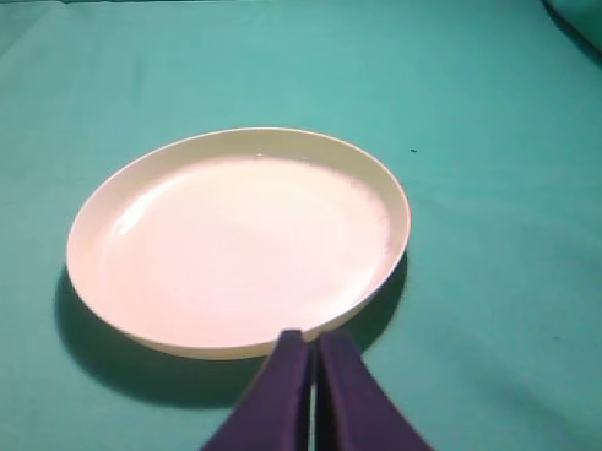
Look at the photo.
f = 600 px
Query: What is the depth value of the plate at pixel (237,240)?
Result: The distance from the camera to the plate at pixel (237,240) is 35.3 centimeters.
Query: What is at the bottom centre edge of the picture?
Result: Dark gripper fingers
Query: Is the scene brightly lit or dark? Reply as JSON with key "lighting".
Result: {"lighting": "bright"}
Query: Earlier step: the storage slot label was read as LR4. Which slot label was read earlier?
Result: LR4
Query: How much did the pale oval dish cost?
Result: The photo can't show what it cost.
